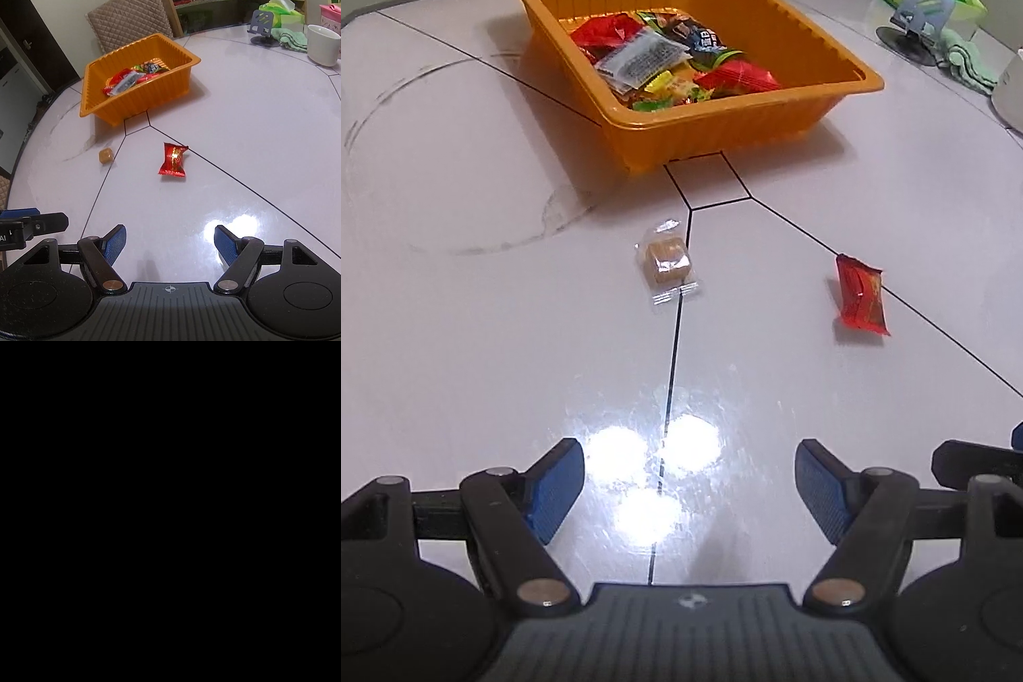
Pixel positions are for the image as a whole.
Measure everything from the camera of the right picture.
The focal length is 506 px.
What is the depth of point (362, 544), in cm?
6.1
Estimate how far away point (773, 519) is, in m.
0.226
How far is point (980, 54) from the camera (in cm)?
62.3
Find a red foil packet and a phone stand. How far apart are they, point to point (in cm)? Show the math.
Red foil packet: pixel (861, 301), depth: about 27.5 cm
Phone stand: pixel (921, 14), depth: about 47.3 cm
Gap across the image: about 40.2 cm
Depth gap = 47.3 - 27.5 = 19.8 cm
Total distance = sqrt(gap across the image^2 + depth gap^2) = sqrt(40.2^2 + 19.8^2) = 44.8 cm
